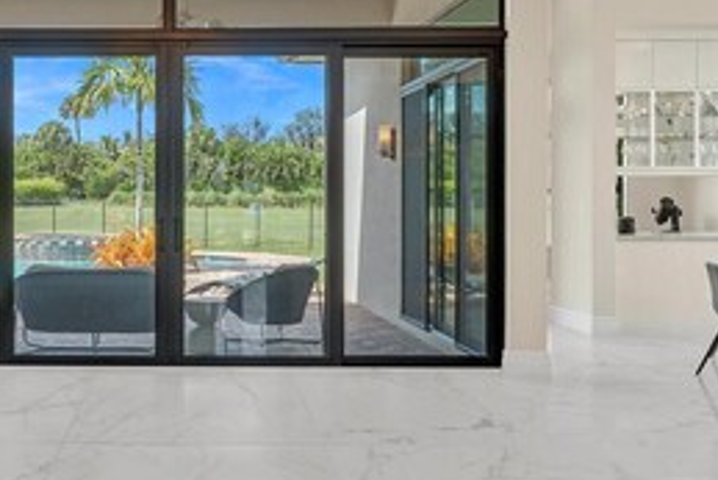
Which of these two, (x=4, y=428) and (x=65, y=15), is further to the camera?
(x=65, y=15)

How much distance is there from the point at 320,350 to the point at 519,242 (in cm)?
156

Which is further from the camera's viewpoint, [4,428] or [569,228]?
[569,228]

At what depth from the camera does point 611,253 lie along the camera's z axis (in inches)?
365

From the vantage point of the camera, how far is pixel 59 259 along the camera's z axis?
6599 millimetres

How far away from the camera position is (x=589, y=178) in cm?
922

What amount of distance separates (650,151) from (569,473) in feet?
19.5

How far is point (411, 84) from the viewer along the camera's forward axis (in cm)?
719

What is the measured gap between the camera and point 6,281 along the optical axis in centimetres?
650

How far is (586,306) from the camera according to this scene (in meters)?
9.30

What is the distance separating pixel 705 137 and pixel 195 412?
6431 millimetres

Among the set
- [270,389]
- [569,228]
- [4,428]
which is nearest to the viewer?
[4,428]

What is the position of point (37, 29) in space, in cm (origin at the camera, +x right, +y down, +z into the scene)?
(-227, -149, 649)

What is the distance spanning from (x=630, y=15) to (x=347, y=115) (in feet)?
11.8

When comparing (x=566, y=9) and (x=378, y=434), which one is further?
(x=566, y=9)

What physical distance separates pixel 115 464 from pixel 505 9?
4.35 meters

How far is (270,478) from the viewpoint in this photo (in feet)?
13.5

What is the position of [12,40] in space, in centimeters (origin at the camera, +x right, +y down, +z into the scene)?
(-244, -141, 645)

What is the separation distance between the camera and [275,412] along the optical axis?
17.8 ft

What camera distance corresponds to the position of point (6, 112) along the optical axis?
256 inches

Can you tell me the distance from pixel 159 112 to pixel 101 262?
1.15m

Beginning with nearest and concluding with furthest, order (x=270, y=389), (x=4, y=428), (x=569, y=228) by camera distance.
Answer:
(x=4, y=428) → (x=270, y=389) → (x=569, y=228)

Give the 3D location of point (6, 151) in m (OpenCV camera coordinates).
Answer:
(-2.50, -0.64, 6.51)
